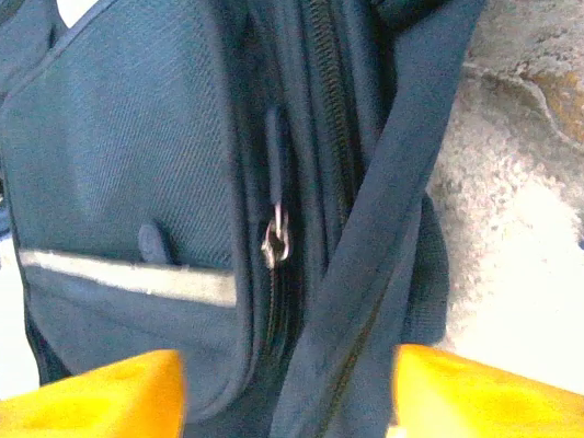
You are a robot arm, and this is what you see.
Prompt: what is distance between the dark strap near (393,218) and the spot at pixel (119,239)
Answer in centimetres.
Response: 11.5 cm

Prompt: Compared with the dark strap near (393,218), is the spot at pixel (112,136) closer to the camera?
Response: No

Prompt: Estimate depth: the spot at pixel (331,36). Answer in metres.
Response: 0.111 m

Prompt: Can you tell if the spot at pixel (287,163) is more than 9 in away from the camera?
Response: No

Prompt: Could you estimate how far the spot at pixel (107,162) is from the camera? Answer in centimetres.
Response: 16.6 cm

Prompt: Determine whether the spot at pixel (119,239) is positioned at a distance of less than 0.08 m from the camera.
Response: No

